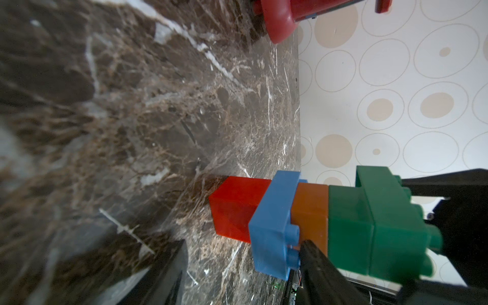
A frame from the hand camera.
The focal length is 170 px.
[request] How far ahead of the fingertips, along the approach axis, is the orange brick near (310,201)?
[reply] 0.015 m
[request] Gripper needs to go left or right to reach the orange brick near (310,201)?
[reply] right
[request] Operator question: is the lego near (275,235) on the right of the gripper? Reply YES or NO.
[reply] YES
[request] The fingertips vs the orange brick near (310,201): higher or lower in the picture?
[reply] lower
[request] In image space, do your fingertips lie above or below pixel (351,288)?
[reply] above
